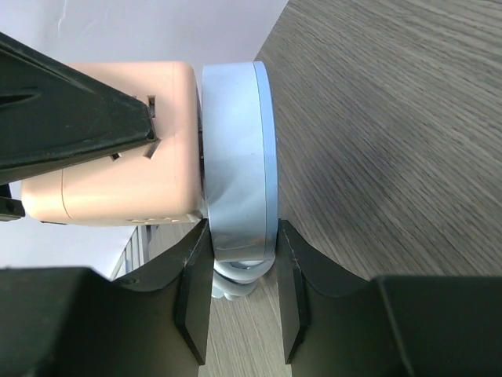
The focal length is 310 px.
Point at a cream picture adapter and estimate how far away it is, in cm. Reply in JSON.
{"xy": [165, 181], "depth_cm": 9.8}
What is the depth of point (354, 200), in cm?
17.8
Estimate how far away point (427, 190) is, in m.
0.14
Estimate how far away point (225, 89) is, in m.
0.12
